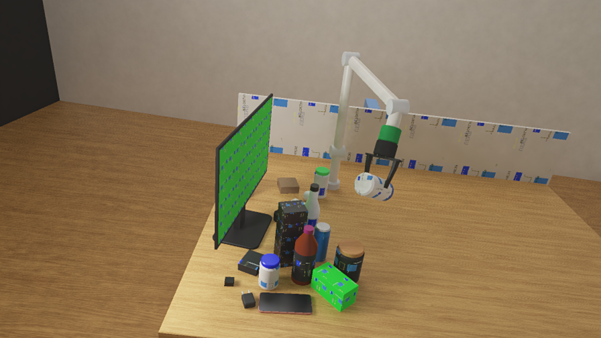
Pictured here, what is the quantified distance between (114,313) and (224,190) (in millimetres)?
1449

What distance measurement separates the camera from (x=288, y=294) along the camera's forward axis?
1.203m

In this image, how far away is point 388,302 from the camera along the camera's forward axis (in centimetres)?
123.1

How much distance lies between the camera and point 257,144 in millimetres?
1428

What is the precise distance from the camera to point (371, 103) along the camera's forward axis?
250.3 centimetres

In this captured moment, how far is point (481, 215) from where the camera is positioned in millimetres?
1752

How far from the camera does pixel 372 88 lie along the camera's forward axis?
1424 mm

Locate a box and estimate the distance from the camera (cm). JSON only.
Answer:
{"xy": [334, 286], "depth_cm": 116.7}

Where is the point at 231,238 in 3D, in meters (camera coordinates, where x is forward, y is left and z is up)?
(1.408, 0.242, -0.244)

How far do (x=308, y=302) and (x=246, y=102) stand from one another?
1.108 metres

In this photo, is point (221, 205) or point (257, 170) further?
point (257, 170)

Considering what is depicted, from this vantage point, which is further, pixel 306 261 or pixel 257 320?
pixel 306 261

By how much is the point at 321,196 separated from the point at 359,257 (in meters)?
0.514

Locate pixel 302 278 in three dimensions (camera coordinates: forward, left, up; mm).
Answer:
(1241, -5, -340)

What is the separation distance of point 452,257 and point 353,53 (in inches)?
33.84

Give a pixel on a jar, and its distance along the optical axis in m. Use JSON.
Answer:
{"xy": [269, 271], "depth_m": 1.181}

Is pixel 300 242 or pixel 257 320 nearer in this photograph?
pixel 257 320

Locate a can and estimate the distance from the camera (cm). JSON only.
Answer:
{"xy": [322, 240], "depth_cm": 131.3}

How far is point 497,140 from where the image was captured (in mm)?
2009

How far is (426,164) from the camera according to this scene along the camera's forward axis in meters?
2.085
